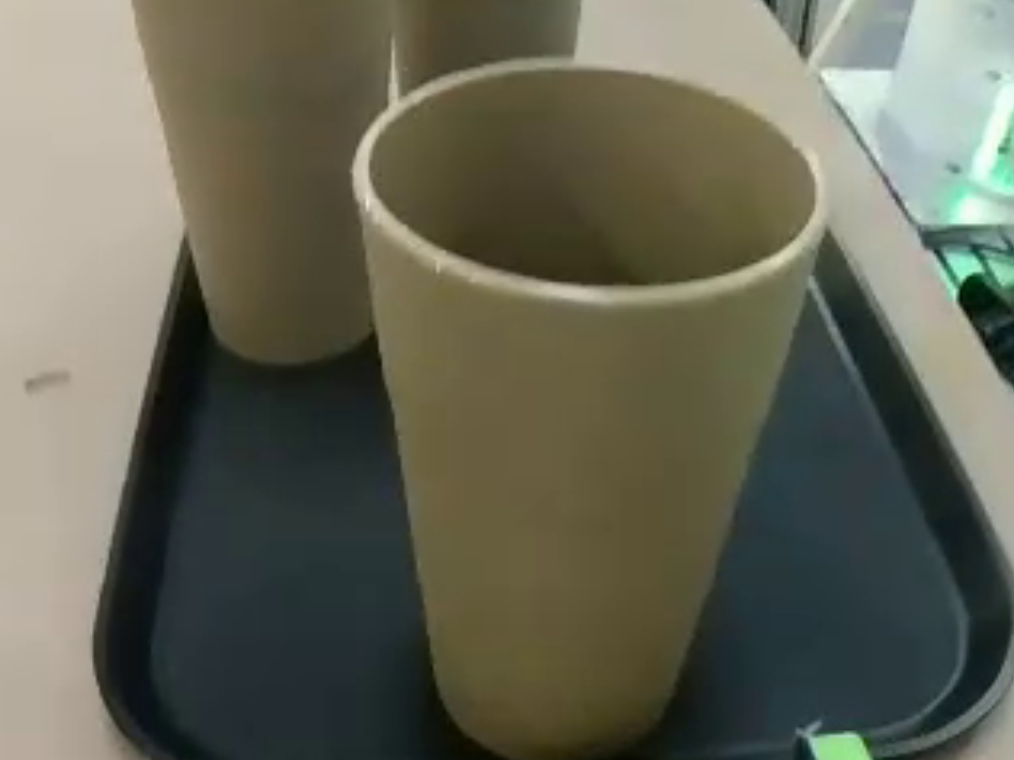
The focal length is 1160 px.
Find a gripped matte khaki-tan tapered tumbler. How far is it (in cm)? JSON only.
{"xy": [592, 235], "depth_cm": 25.8}
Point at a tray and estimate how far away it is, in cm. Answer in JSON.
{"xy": [264, 668], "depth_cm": 31.1}
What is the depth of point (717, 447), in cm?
21.1
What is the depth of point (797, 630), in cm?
32.4
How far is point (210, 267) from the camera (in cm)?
38.4
